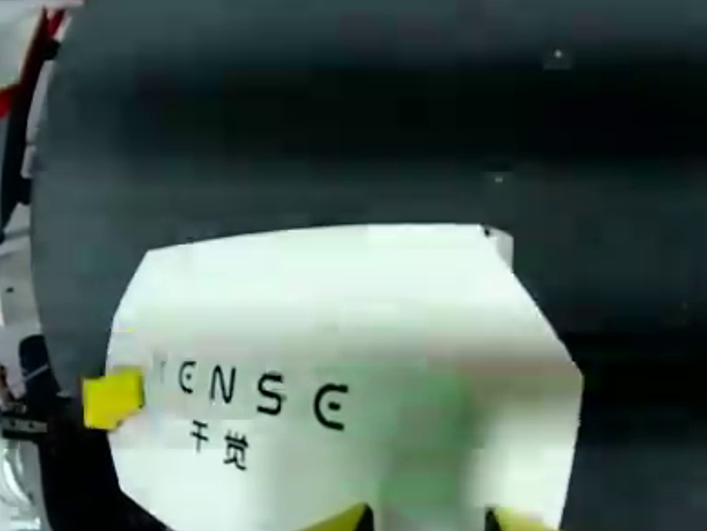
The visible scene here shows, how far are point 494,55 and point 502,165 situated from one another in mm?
52

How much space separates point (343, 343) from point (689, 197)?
0.15m

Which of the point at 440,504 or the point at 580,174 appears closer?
the point at 440,504

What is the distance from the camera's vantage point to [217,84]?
0.724 ft

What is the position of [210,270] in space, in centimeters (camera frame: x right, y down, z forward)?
(-6.8, 0.0, 17.5)

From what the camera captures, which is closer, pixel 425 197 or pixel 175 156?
pixel 425 197

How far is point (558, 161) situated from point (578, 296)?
55mm

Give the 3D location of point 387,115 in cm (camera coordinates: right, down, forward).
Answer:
(1.3, -7.0, 16.7)

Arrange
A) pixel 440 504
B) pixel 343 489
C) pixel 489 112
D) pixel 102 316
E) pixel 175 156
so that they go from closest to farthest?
pixel 440 504 → pixel 343 489 → pixel 489 112 → pixel 175 156 → pixel 102 316

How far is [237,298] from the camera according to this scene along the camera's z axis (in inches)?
6.32

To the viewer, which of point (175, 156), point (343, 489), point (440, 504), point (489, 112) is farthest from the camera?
point (175, 156)

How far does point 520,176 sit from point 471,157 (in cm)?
2.2

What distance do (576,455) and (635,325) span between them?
0.07 metres

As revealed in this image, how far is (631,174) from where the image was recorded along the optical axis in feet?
0.39

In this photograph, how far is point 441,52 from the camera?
0.15 meters

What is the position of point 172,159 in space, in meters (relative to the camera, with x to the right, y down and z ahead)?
(-0.131, -0.082, 0.247)

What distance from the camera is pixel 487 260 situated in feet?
0.39

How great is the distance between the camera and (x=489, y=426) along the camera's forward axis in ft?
0.33

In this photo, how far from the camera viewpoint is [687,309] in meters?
0.11

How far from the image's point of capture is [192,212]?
0.781 feet

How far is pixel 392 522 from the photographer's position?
0.310 ft

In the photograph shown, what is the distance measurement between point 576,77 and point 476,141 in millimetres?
52
